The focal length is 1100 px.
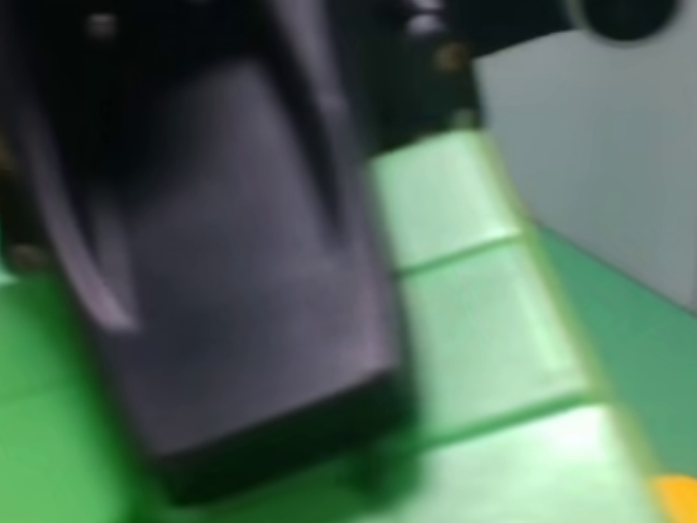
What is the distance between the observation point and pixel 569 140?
625mm

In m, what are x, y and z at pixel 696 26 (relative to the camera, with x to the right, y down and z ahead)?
(0.164, -0.111, 0.521)

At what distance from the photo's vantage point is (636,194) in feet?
1.964

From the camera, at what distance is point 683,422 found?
21.64 inches

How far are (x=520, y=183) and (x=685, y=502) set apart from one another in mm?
276

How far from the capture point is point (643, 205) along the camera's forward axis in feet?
1.963

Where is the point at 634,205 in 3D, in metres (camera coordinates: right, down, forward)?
(0.156, -0.031, 0.603)

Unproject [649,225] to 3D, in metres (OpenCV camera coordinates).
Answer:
(0.163, -0.020, 0.600)

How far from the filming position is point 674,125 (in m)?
0.557

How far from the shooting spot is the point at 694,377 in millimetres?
574

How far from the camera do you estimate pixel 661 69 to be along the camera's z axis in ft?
1.800

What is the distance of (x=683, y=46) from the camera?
1.746ft

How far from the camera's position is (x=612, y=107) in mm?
587
